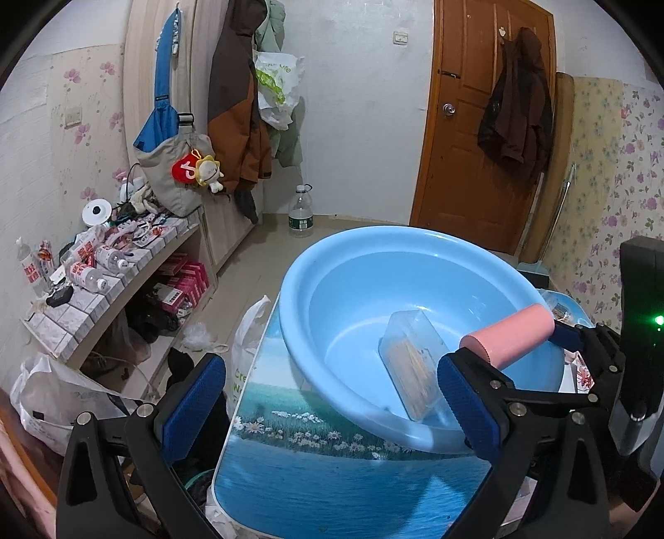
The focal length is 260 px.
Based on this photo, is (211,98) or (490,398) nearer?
(490,398)

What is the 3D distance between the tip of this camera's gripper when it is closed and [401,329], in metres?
0.11

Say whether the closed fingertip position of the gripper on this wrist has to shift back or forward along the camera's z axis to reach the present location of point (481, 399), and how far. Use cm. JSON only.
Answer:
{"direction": "back", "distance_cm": 6.2}

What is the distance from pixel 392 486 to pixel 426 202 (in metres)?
1.62

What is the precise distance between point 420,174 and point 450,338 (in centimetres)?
140.0

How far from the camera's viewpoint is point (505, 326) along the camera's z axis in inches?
6.06

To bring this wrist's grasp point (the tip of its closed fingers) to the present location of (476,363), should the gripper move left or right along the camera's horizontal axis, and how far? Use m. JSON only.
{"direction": "right", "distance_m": 0.062}

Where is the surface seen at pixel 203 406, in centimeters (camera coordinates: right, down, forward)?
(-4.9, 4.7, 8.0)

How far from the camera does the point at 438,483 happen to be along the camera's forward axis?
14.8 centimetres

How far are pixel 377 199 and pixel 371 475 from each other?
157.9cm

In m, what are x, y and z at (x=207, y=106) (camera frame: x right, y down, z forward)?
(-0.460, -0.655, 0.705)

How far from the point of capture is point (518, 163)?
42.68 inches

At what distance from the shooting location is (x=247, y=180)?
0.96m

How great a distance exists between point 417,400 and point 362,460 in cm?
6.8

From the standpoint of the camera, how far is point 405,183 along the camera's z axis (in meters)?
1.47

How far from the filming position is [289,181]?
1.54m

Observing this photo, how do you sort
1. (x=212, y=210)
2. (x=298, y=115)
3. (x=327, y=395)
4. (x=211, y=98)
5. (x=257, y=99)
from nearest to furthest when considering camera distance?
(x=327, y=395) → (x=211, y=98) → (x=257, y=99) → (x=212, y=210) → (x=298, y=115)

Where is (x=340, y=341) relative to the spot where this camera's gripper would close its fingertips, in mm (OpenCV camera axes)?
(11, 28, 137)

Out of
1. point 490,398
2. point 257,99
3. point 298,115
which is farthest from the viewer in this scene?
point 298,115

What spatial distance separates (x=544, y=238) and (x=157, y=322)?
2135 mm

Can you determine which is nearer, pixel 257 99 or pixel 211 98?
pixel 211 98

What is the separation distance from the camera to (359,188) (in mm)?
1529

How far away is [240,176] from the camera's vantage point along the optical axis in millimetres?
912

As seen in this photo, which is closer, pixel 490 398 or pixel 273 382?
pixel 490 398

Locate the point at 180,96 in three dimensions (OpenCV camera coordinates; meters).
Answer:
(-0.532, -0.654, 0.605)

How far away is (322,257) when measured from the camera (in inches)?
9.78

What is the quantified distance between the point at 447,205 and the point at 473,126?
22.18 inches
